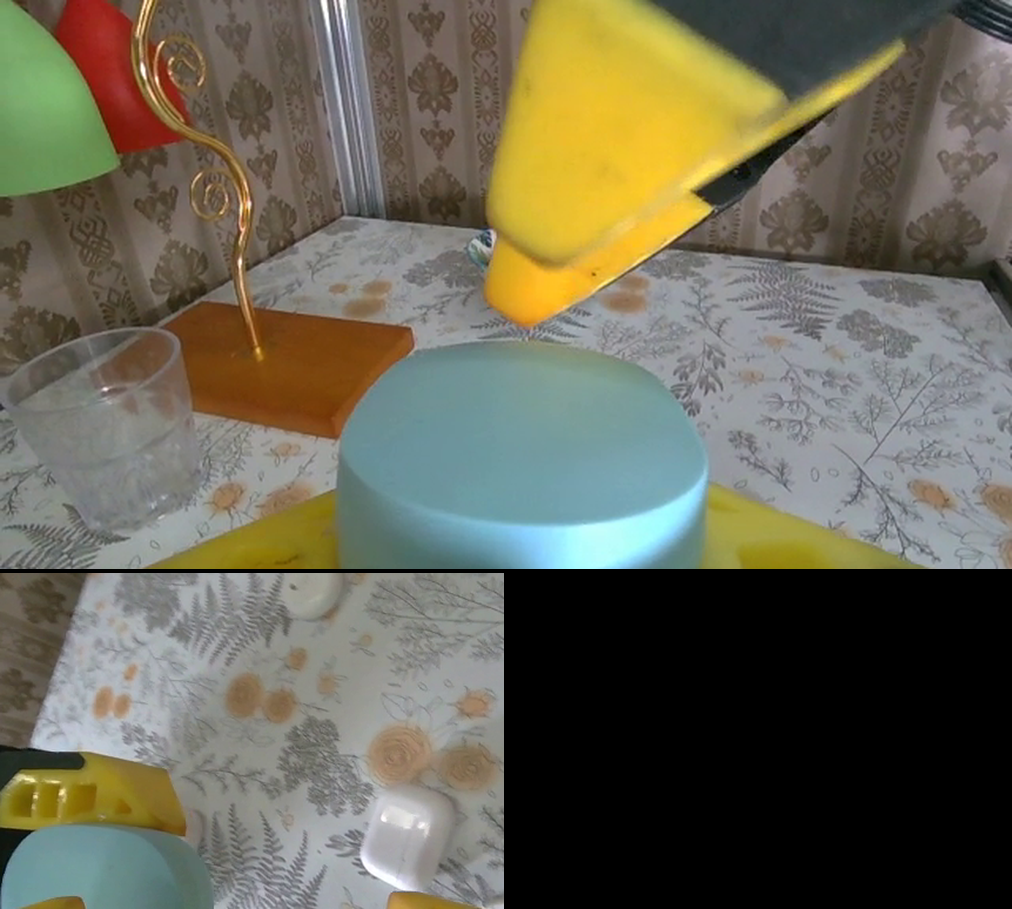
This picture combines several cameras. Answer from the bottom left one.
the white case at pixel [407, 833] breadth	4.4 centimetres
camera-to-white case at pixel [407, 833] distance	25.9 centimetres
